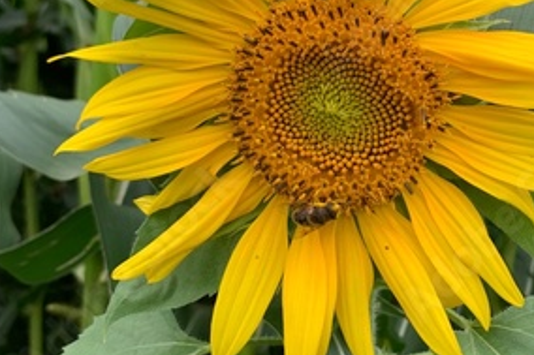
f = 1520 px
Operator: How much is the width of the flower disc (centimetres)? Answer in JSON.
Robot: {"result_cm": 6.1}
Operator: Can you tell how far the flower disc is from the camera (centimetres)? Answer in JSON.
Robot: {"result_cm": 41.3}
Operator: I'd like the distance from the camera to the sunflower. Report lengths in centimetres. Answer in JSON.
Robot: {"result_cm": 41.4}
